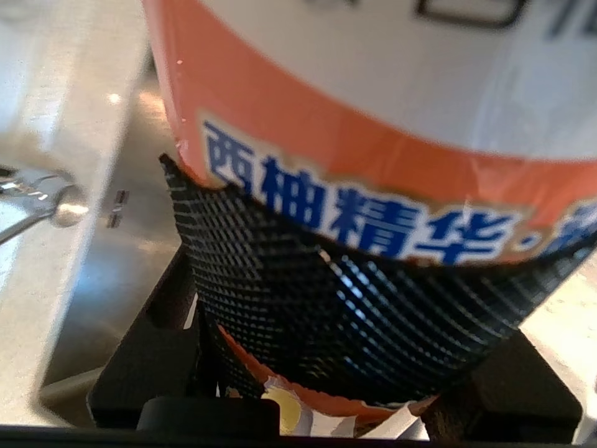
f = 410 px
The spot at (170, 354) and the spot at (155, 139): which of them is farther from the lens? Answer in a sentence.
It would be the spot at (155, 139).

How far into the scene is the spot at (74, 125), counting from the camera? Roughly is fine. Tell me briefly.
About 500 mm.

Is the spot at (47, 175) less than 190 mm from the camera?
no

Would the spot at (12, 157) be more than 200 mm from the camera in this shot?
yes

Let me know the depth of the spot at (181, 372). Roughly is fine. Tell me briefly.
Estimated at 74 mm.

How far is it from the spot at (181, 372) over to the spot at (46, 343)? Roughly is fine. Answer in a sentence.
The distance is about 503 mm.

